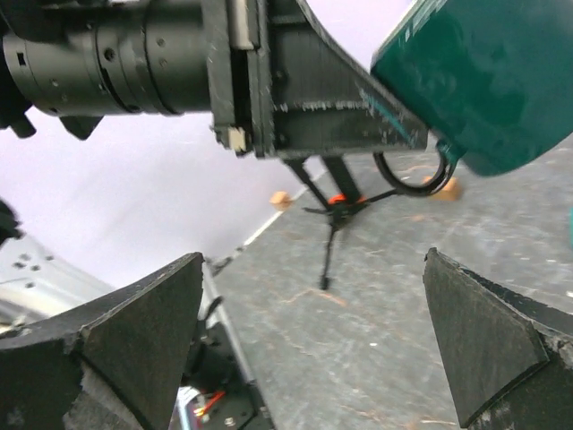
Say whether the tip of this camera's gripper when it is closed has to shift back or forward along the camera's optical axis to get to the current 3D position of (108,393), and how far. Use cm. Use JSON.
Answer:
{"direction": "back", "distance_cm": 6.5}

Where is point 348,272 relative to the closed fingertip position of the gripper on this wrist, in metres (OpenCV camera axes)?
(0.084, 0.069, 0.427)

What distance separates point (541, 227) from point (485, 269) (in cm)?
8.2

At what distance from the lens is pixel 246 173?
31.95 inches

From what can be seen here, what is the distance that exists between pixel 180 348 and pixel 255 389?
0.46 metres

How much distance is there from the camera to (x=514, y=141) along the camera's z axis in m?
0.17

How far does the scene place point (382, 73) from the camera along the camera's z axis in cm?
18.4

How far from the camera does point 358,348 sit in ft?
1.59

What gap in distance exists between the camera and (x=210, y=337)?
652 mm

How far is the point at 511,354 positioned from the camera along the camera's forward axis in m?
0.08

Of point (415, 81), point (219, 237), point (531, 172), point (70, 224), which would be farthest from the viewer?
point (219, 237)

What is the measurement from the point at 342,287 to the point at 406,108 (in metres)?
0.41

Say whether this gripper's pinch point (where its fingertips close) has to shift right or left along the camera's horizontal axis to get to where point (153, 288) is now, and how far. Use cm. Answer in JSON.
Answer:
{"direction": "left", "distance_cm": 4.6}

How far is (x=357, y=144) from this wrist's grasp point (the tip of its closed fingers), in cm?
7.4

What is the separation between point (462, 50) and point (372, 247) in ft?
1.47

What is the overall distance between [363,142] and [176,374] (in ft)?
0.44

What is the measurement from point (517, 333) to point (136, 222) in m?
0.77

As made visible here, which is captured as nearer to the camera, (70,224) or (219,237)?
(70,224)

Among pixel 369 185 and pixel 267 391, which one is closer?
pixel 267 391

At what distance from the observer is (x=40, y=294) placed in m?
0.41

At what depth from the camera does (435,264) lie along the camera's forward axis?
5.12 inches

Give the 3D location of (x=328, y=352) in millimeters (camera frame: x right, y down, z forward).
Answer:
(56, 182, 509)

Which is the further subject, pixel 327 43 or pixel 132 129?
pixel 132 129

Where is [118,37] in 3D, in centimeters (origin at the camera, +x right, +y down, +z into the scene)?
(-7.8, -8.3, 18.6)

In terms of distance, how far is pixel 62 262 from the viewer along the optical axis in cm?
45.1

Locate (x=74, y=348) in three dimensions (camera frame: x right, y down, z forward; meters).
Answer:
(-0.038, 0.024, 0.073)

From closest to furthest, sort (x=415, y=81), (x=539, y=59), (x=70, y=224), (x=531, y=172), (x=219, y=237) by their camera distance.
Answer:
(x=539, y=59), (x=415, y=81), (x=531, y=172), (x=70, y=224), (x=219, y=237)
